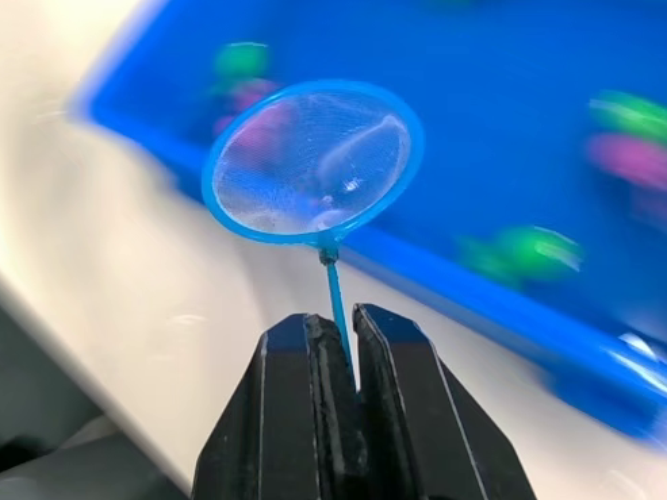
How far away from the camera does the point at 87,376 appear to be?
0.293 metres

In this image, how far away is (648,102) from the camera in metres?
0.232

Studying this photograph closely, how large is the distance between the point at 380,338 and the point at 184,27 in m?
0.251

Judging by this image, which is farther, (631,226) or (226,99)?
(226,99)

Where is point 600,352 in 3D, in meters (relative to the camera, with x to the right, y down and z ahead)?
(0.077, 0.030, 0.157)

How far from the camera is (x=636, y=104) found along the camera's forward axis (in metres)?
0.226

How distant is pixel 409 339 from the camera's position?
77 mm

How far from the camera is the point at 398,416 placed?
6.5cm

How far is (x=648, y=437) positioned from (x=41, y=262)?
0.349 meters

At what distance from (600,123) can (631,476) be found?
0.469 feet

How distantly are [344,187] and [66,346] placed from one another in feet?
0.737

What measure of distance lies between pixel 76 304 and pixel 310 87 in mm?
218

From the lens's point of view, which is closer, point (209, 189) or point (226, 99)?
point (209, 189)

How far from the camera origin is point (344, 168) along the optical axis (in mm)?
175

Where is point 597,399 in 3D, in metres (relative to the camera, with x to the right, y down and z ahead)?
(0.102, 0.058, 0.209)

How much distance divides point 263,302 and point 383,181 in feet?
0.405

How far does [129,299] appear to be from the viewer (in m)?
0.304

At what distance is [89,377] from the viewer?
11.48 inches

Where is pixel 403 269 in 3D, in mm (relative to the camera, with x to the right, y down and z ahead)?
(23, 7, 181)

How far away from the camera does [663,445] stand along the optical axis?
7.91 inches

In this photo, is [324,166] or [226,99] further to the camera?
[226,99]
